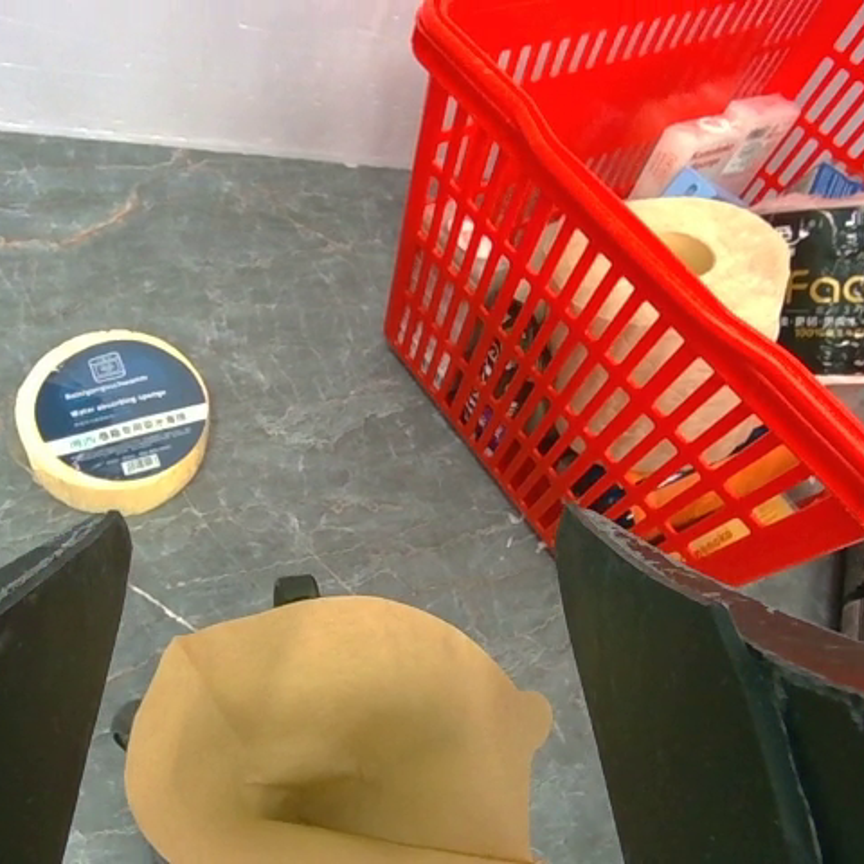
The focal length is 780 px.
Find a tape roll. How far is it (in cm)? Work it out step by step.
Position in the image: (108, 418)
Endpoints: (15, 416), (207, 426)
Apparent span = √((207 - 15)² + (426 - 416)²) = 192 px
Physical span ≈ 10.5 cm
Distance from the camera = focal length × physical span / apparent span = 780 × 10.5 / 192 = 42.7 cm
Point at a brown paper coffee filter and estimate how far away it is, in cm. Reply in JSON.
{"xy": [337, 729], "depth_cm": 26.7}
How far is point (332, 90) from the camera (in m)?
0.608
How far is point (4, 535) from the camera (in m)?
0.430
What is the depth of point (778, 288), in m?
0.361
